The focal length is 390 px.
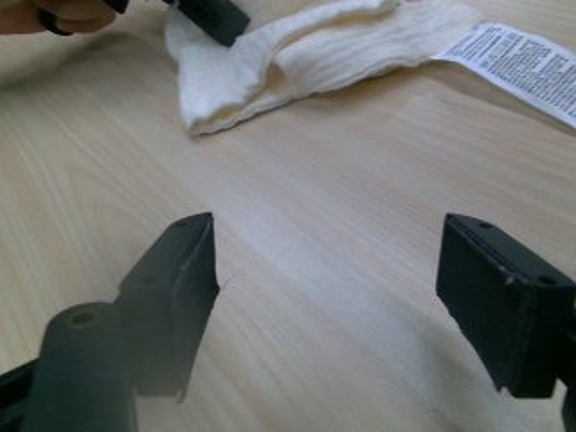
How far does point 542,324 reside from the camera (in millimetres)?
65

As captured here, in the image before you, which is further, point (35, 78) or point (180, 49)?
point (35, 78)

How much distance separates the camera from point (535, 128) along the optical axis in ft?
0.525

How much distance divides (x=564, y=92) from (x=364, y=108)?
0.282 feet

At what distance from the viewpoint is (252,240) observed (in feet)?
0.533

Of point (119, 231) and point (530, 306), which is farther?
point (119, 231)

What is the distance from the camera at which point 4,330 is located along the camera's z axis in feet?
0.552

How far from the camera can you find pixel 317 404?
4.77 inches

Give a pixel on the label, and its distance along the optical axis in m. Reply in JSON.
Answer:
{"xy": [553, 81], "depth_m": 0.172}

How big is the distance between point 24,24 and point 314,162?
9.41 inches

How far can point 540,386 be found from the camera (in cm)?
6.9

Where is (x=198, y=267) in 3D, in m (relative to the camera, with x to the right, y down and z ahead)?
(-0.019, 0.011, 0.084)

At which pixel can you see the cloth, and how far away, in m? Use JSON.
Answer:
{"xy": [308, 47], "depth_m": 0.195}

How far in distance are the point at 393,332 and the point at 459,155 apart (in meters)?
0.081

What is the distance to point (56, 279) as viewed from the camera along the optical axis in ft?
0.581

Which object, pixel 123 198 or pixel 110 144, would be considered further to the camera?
pixel 110 144

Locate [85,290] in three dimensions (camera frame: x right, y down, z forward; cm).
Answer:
(-8.7, 3.2, 16.9)

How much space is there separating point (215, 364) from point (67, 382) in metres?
0.089

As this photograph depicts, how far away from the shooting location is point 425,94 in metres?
0.187
